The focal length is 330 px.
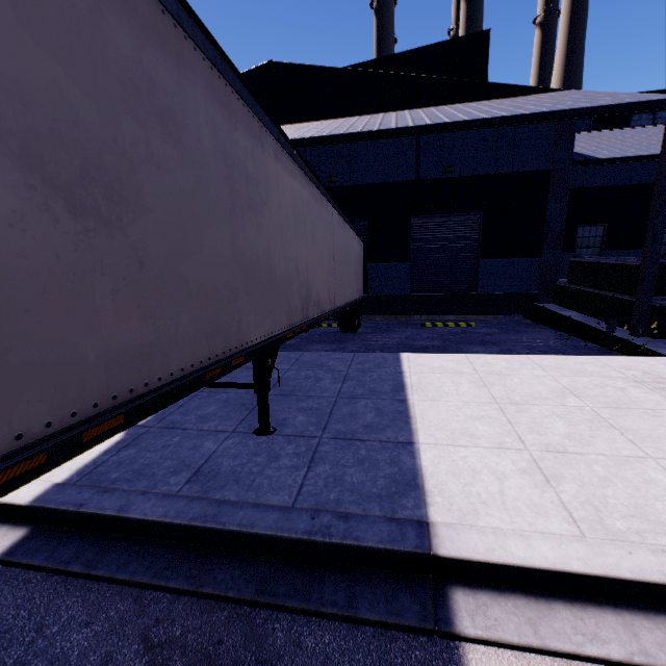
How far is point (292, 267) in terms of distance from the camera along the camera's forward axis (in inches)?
197

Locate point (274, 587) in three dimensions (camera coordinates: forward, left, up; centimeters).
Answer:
(263, 46, -201)

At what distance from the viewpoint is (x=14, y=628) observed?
248 centimetres

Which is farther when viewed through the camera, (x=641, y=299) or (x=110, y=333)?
(x=641, y=299)

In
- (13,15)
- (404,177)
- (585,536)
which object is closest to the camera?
(13,15)

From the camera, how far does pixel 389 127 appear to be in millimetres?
9094

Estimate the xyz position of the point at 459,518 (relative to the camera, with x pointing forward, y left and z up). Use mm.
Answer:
(2969, -1127, -1656)

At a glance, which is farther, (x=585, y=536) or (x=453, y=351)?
(x=453, y=351)

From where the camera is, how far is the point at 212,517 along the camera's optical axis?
10.1ft

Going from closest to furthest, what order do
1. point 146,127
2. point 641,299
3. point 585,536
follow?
point 146,127, point 585,536, point 641,299

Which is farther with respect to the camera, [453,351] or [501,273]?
[501,273]

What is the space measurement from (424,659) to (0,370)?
9.49 ft

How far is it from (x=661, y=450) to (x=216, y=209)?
541cm

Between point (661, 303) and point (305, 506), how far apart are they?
10523mm

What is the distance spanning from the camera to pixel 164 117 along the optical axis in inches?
87.7

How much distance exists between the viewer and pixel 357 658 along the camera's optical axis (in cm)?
221

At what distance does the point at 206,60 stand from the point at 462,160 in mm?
13957

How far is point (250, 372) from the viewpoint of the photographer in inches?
272

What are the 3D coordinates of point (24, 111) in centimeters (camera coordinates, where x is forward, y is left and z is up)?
(139, 129, 92)

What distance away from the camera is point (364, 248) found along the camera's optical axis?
15.8 metres

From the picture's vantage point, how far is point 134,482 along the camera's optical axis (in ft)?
11.9

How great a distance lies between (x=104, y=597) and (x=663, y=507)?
15.9 ft

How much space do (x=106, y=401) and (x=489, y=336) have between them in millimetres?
12219
